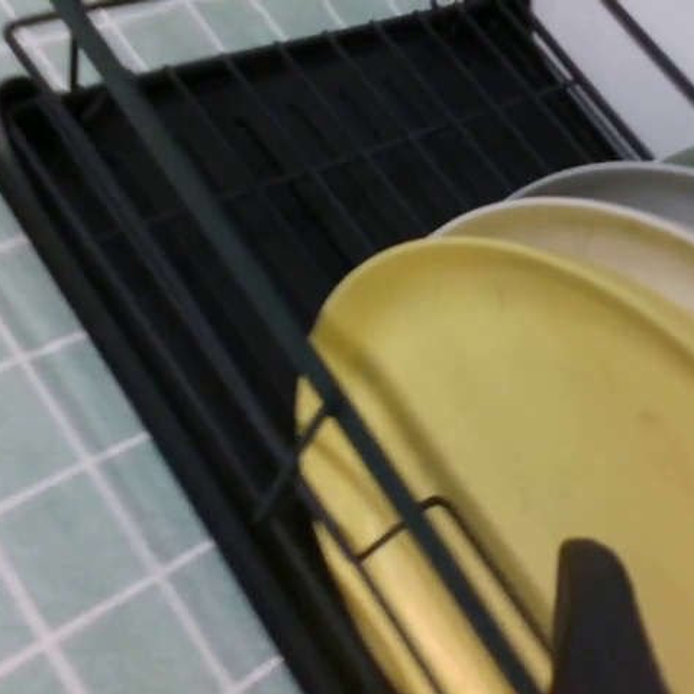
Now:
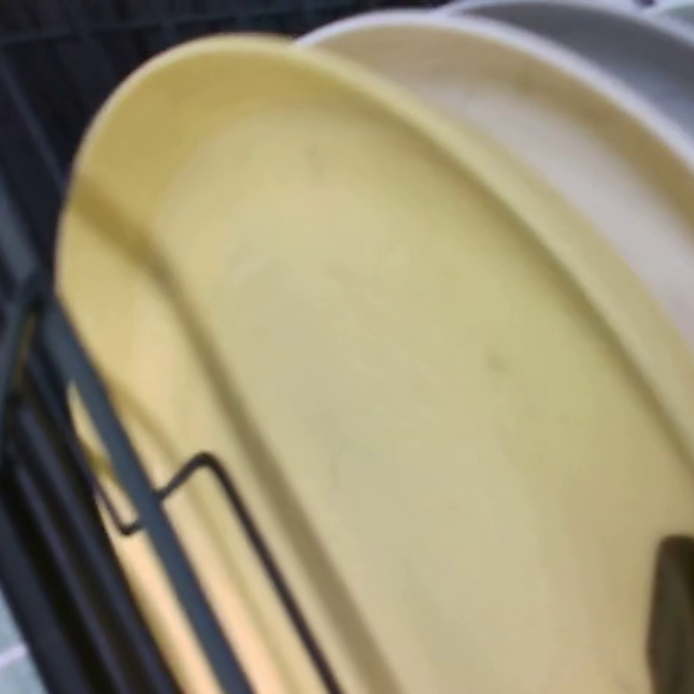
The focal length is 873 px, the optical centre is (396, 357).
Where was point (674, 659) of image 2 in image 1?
on the gripper
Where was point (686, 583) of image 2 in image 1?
on the gripper
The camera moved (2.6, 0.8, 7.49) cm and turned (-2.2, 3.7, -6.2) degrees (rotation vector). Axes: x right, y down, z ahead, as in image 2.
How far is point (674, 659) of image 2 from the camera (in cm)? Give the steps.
In image 1: it moves with the camera, so can't triangulate
Estimated depth: about 10.1 cm
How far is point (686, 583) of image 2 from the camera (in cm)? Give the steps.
In image 1: it moves with the camera, so can't triangulate
Estimated depth: about 9.9 cm
